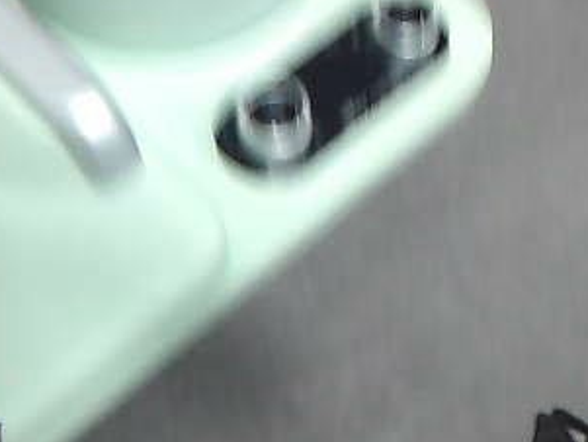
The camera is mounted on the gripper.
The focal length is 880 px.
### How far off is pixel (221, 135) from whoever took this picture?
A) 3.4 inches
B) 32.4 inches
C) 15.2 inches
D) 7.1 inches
C)

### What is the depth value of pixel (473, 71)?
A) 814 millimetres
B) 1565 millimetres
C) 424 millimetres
C)

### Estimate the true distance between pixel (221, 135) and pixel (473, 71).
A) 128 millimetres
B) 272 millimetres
A)

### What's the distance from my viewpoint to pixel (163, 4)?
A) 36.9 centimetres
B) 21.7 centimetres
A)

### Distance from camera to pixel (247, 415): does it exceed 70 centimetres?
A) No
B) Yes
A)

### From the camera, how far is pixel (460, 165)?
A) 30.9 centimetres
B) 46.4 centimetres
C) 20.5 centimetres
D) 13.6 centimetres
B)

